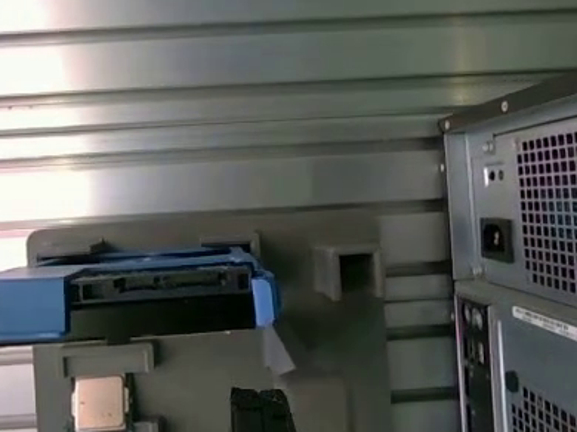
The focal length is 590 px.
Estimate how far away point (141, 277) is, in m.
0.214
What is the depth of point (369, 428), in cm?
35.9
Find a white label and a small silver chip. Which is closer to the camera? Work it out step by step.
White label: at (558, 327), depth ~ 25.2 cm
Small silver chip: at (101, 398), depth ~ 34.6 cm
Depths: 25.2 < 34.6
Answer: white label
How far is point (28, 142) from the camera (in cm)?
36.6
